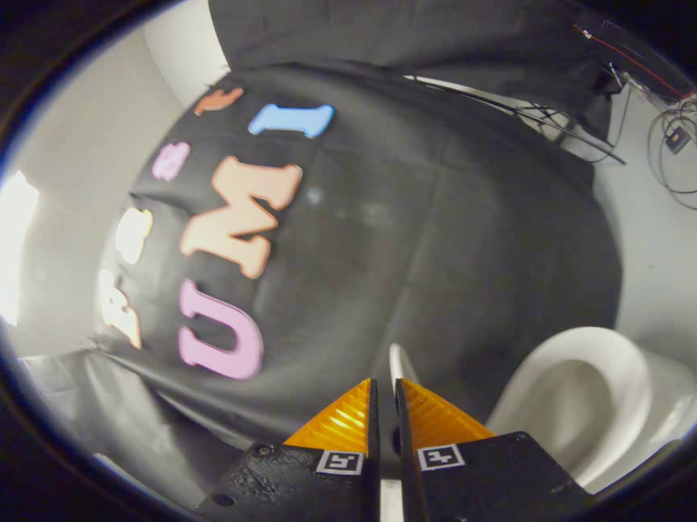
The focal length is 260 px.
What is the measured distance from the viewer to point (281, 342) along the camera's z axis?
1.891ft

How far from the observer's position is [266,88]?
80.3 centimetres

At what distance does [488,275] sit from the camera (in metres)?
0.520

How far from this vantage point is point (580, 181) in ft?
1.877

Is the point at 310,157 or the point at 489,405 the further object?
the point at 310,157

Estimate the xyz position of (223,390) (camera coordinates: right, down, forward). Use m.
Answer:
(-0.383, 0.422, 0.593)

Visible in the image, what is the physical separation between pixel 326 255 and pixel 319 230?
0.073 meters

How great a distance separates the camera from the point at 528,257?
1.681 feet

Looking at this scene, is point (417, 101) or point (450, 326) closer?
point (450, 326)

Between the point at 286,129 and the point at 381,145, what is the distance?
1.062 ft

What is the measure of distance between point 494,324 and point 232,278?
65.6 centimetres

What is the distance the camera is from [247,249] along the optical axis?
63.2 cm

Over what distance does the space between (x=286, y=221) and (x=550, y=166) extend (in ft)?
2.709

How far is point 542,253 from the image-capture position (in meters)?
0.508

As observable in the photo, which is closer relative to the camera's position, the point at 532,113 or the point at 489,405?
the point at 489,405

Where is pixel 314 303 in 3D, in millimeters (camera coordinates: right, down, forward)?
(-80, 109, 577)

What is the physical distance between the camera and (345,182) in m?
0.636
